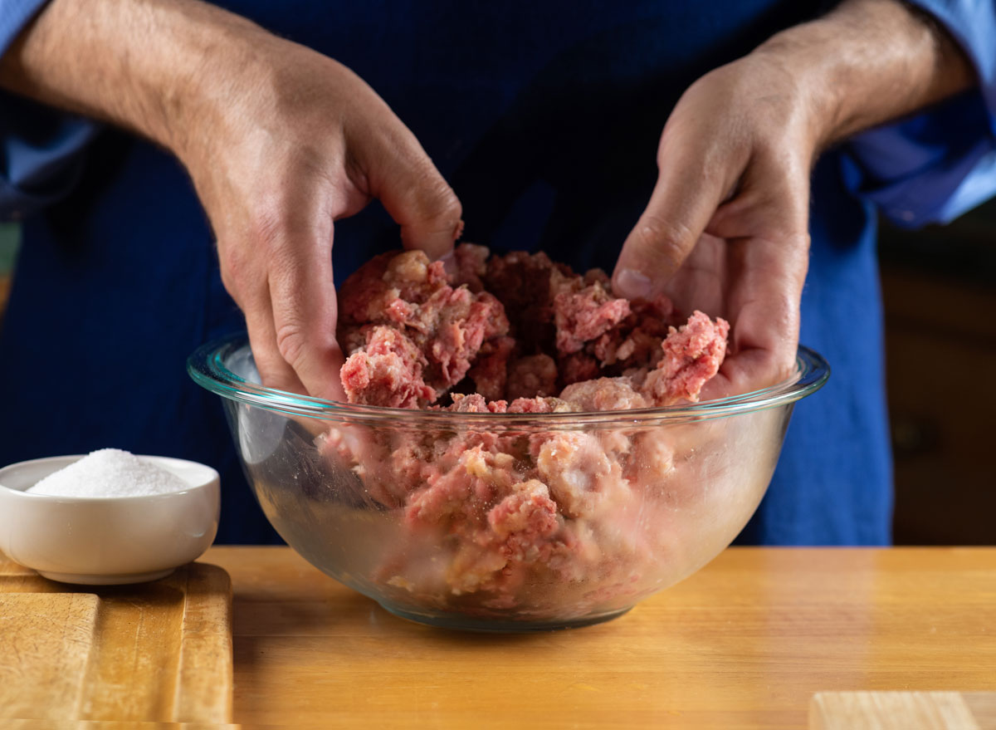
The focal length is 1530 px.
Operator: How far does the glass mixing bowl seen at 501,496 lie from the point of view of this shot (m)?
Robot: 0.590 meters
